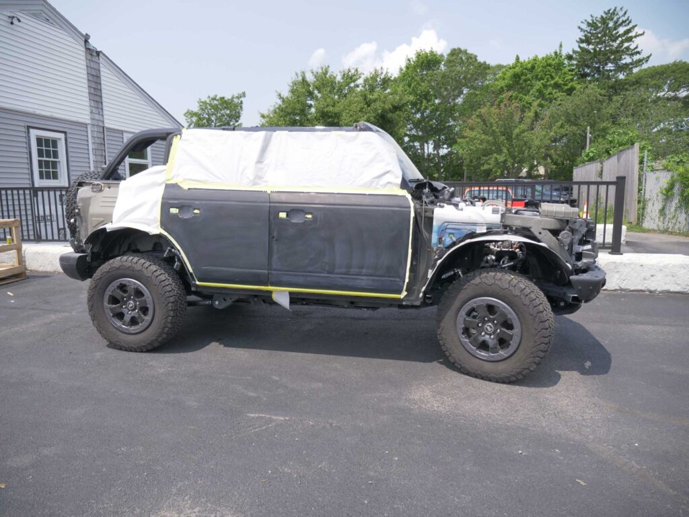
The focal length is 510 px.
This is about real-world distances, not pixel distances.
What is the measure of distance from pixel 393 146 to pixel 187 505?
139 inches

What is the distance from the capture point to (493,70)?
176 ft

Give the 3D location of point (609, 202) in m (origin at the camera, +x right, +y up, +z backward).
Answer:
(7.19, 1.51, -13.93)

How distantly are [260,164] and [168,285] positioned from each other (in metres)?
1.38

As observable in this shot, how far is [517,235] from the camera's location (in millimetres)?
4070

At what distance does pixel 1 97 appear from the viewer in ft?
40.4

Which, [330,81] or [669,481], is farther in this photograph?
[330,81]

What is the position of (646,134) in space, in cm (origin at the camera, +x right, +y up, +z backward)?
(1722, 707, -2920)

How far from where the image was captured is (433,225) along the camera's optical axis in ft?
13.9

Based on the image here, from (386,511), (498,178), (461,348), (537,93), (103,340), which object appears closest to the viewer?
(386,511)

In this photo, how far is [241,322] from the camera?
19.6ft

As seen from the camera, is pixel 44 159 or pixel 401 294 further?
pixel 44 159

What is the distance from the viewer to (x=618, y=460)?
9.87ft

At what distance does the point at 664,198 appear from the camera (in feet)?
51.7

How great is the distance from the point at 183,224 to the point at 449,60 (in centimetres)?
5029

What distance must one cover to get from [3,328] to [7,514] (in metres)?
3.90

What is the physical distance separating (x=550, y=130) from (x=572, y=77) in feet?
72.2

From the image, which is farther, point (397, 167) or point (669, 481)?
point (397, 167)

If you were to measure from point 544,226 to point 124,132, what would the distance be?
16.0 metres

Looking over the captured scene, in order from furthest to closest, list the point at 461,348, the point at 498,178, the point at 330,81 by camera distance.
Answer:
the point at 498,178
the point at 330,81
the point at 461,348

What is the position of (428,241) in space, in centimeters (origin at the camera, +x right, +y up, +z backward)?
(70, 14, -425)

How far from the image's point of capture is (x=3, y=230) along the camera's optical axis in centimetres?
1034

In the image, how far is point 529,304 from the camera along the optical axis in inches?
154
